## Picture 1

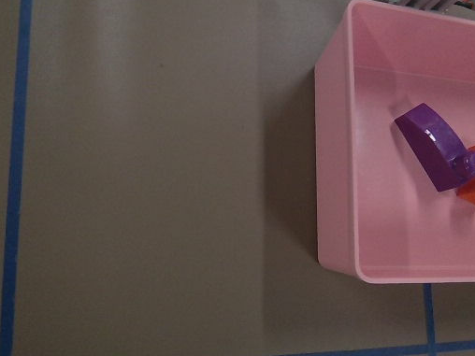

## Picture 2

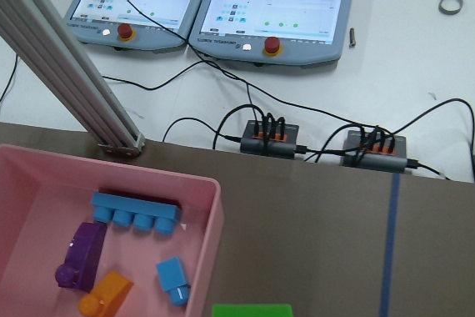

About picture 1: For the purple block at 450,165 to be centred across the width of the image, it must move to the left.
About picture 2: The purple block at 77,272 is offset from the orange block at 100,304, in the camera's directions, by 3.3 cm left, 3.7 cm up and 1.1 cm forward.
